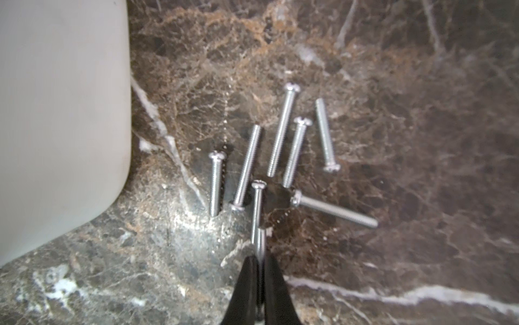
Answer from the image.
What advance is still needed to bring the fingertips level with the screw at pixel x=257, y=208? Tell me briefly.
=> 15 millimeters from the fingertips.
vertical offset of the screw at pixel x=257, y=208 from the tool axis in the tool frame? Tell me briefly.
=> About 24 millimeters up.
